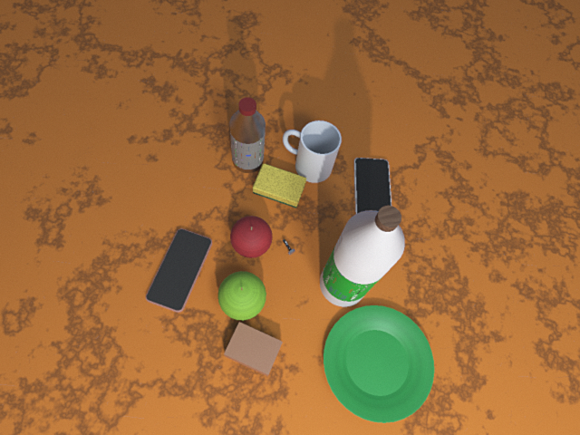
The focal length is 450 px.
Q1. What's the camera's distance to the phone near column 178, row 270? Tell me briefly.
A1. Around 82.7 cm.

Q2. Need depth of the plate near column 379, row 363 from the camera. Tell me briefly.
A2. About 79.3 cm from the camera.

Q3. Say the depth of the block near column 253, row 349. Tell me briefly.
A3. Around 75.9 cm.

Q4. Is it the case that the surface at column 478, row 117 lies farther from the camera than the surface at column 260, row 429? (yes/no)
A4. Yes.

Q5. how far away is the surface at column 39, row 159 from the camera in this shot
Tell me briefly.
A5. Estimated at 90.2 cm.

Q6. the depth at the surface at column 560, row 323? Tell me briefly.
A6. 85.3 cm, roughly.

